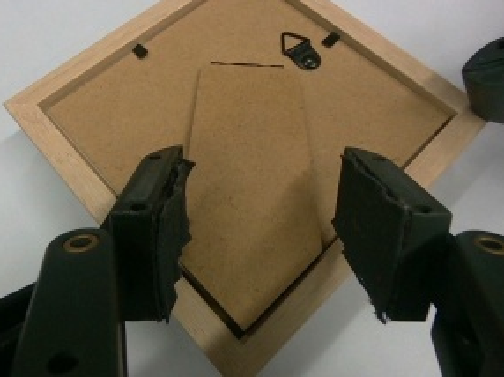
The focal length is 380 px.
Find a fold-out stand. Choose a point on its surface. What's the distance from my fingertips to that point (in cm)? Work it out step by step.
Where the fingertips would meet: at (260, 191), depth ~ 11.4 cm
Fold-out stand: at (254, 184), depth ~ 11.8 cm
Ahead = object depth - fingertip depth = 11.8 - 11.4 = 0.4 cm
Right of the fingertips ~ -0.1 cm
Down from the fingertips ~ -0.2 cm
Total distance = sqrt(ahead**2 + right**2 + down**2) = sqrt(0.4**2 + (-0.1)**2 + (-0.2)**2) = 0.5 cm
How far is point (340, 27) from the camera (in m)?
0.144
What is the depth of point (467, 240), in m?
0.064
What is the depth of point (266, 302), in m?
0.104
